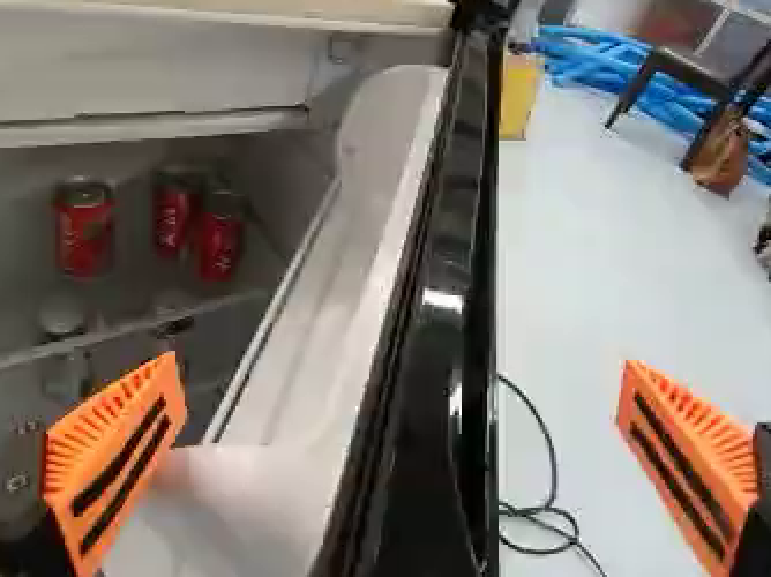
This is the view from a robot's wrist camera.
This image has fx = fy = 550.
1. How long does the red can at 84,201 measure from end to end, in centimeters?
10.8 cm
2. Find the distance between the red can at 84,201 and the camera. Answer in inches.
22.5 in
